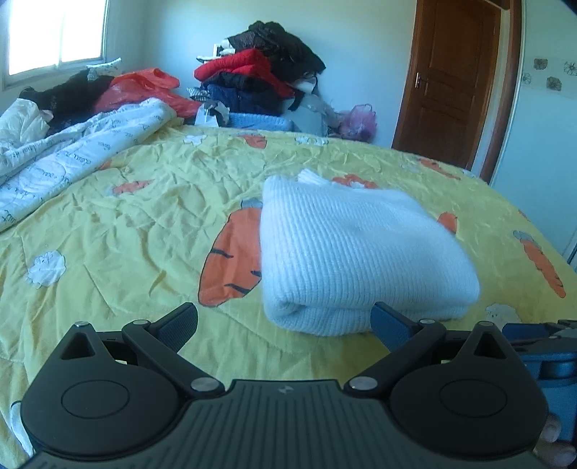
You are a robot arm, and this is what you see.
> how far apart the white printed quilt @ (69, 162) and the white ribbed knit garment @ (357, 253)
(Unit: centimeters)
Best guess: 54.2 centimeters.
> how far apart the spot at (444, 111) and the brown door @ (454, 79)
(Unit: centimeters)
Best guess: 34.0 centimeters.
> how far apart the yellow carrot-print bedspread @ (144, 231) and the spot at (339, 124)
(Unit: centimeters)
Best guess: 202.1 centimeters.
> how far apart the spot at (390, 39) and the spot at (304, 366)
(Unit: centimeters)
Best guess: 255.1 centimeters.
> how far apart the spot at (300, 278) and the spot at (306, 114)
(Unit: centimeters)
Best guess: 184.1 centimeters.
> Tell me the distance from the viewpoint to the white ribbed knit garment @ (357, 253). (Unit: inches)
It's roughly 8.8 inches from the lens.
